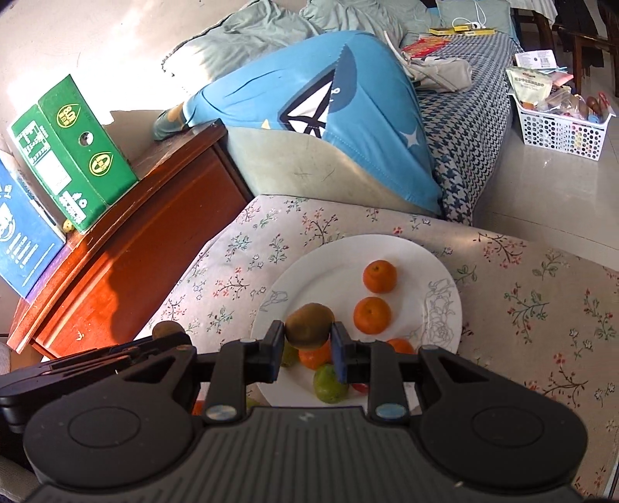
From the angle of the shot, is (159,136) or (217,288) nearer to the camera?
(217,288)

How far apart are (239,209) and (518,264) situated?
0.44 metres

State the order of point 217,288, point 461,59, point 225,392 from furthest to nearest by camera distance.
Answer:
point 461,59, point 217,288, point 225,392

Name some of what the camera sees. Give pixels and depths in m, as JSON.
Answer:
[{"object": "oranges", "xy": [372, 315], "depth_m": 0.233}]

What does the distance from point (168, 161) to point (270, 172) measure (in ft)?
0.53

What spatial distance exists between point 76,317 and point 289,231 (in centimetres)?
35.3

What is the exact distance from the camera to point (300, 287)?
1.028 ft

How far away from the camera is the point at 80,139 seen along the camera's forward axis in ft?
0.86

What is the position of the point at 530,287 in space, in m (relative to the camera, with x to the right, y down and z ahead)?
(0.205, 0.025, 0.202)

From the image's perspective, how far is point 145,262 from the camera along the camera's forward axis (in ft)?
1.31

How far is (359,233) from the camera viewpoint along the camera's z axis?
0.33 m

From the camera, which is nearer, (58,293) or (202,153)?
(58,293)

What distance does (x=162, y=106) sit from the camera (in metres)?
0.65

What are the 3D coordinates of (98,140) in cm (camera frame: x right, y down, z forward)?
(-26.9, -15.6, 28.2)

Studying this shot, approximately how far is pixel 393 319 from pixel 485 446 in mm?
212

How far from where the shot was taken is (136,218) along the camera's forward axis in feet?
1.22

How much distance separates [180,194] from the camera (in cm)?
41.5

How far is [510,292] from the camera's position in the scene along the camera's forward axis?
0.21m
